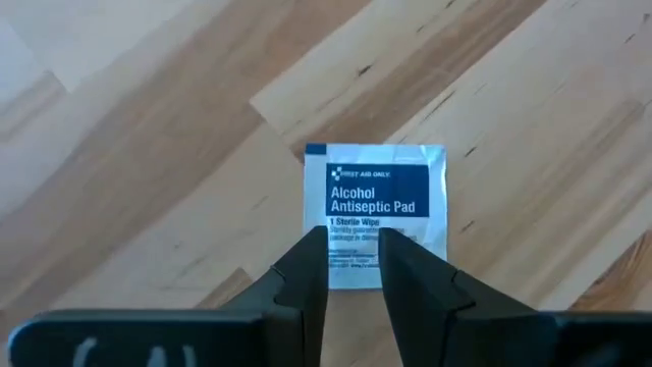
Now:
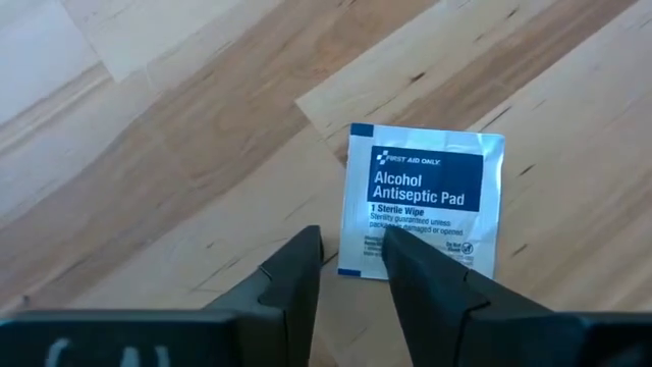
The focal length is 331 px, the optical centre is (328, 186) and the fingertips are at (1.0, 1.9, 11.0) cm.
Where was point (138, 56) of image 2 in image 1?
[87, 65]
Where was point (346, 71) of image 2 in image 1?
[296, 69]
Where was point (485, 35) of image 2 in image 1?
[427, 24]
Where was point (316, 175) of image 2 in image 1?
[274, 172]
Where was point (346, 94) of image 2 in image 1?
[298, 90]
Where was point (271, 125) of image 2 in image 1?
[227, 126]
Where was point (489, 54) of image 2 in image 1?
[431, 43]
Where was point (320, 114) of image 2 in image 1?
[274, 112]
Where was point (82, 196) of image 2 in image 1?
[47, 207]
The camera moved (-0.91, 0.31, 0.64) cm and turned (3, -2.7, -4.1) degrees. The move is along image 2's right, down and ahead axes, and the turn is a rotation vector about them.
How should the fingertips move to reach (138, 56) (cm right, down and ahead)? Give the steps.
In image 1: (87, 65)
Lens distortion: small
With the camera's turn undone = (87, 65) rotated by (-3, 2.7, 4.1) degrees = (122, 72)
Disparity in x = 122 - 138 = -16 px
Pixels from centre = 122 - 328 = -206 px
Depth = (focal length · move right - pixels from centre · move ahead) / disparity = (331 · (-0.91) - (-206) · 0.64) / (-16) = (-301.21 - (-131.84)) / (-16) = -169.37 / (-16) = 10.6 cm
Right of the camera = (x - centre x) · depth / focal length = (138 - 328) · 10.6 / 331 = -6.1 cm
Down from the camera = (y - centre y) · depth / focal length = (56 - 186) · 10.6 / 331 = -4.2 cm
Offset = (right, down, depth) - fingertips = (-6.1, -4.2, 10.6) - (1.0, 1.9, 11.0) = (-7.1, -6.1, -0.4) cm
Would the fingertips close on that exact spot? no
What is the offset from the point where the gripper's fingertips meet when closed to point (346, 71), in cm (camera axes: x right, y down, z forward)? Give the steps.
In image 1: (296, 69)
Lens distortion: small
With the camera's turn undone = (296, 69) rotated by (-3, 2.7, 4.1) degrees = (320, 87)
Disparity in x = 320 - 346 = -26 px
Pixels from centre = 320 - 328 = -8 px
Depth = (focal length · move right - pixels from centre · move ahead) / disparity = (331 · (-0.91) - (-8) · 0.64) / (-26) = (-301.21 - (-5.12)) / (-26) = -296.09 / (-26) = 11.4 cm
Right of the camera = (x - centre x) · depth / focal length = (346 - 328) · 11.4 / 331 = 0.6 cm
Down from the camera = (y - centre y) · depth / focal length = (71 - 186) · 11.4 / 331 = -4.0 cm
Offset = (right, down, depth) - fingertips = (0.6, -4.0, 11.4) - (1.0, 1.9, 11.0) = (-0.4, -5.9, 0.4) cm
Would the fingertips close on that exact spot? no
